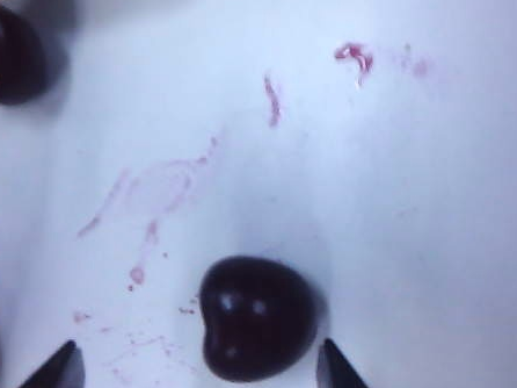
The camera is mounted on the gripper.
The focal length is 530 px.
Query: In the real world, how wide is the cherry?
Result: roughly 1.0 in
